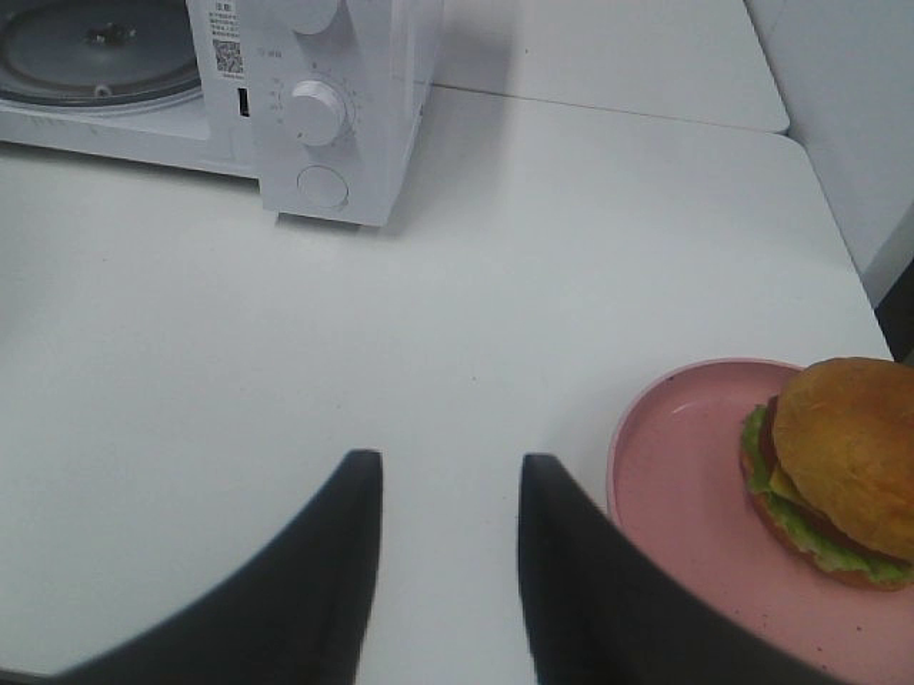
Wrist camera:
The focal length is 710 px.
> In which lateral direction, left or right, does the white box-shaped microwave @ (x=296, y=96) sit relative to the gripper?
left
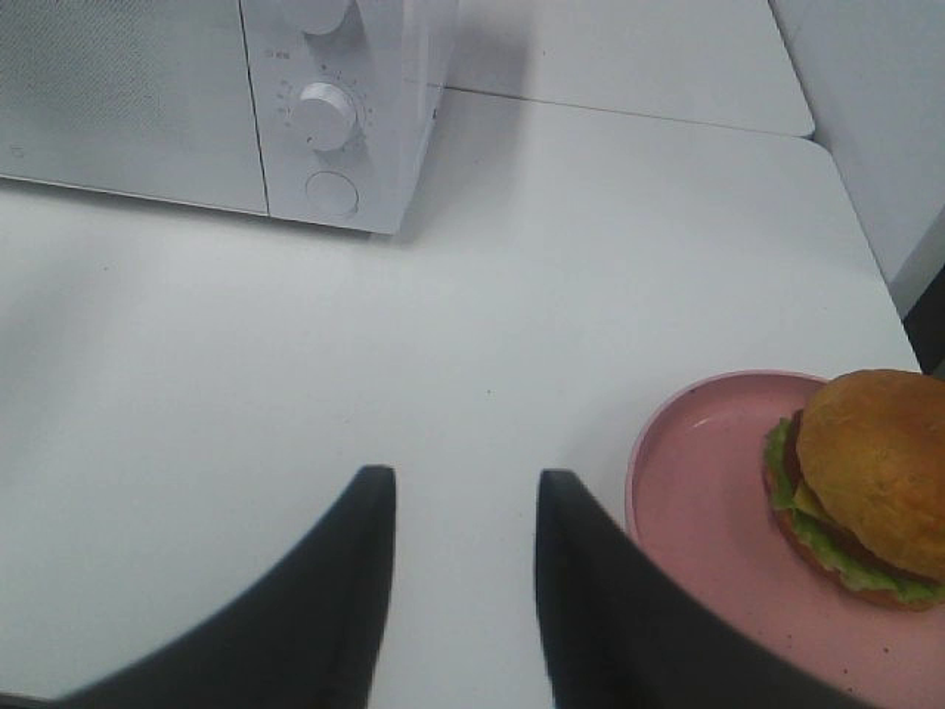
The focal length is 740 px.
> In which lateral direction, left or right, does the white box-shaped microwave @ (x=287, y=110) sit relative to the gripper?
left
